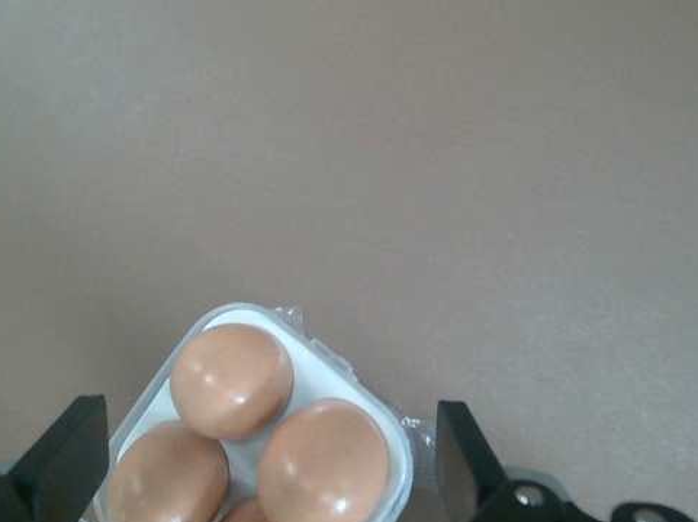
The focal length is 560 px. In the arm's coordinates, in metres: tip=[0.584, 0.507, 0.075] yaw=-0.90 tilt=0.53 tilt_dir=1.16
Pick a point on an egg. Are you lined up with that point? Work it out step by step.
Egg: at (325, 461)
Where the gripper would land: (307, 413)
Offset right in the picture ≈ 0.008 m
Offset up in the picture ≈ -0.015 m
Picture right, in the arm's axes = (cos(yaw), sin(yaw)) = (cos(-0.90), sin(-0.90)) = (0.622, -0.783)
Picture up, in the arm's axes = (-sin(yaw), cos(yaw)) = (0.783, 0.622)
Move = offset right · picture right + offset up · picture up = 0.008 · (0.622, -0.783) + (-0.015) · (0.783, 0.622) = (-0.007, -0.016) m
Target = tip + move = (0.584, 0.507) + (-0.007, -0.016) = (0.577, 0.491) m
Distance to move = √((-0.007)² + (-0.016)²) = 0.017 m
Lined up (within 0.02 m)? 0.017 < 0.02, so yes
